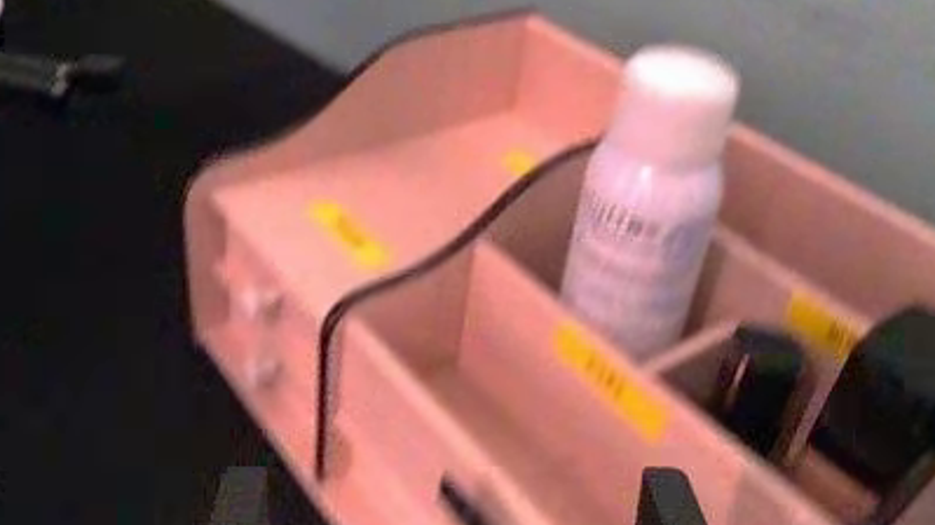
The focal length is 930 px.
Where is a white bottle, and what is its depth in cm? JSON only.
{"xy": [654, 181], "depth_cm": 28.4}
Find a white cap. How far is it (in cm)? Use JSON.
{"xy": [676, 111], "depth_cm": 27.2}
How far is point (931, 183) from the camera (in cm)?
41.1
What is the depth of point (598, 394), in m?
0.307
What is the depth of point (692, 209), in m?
0.287
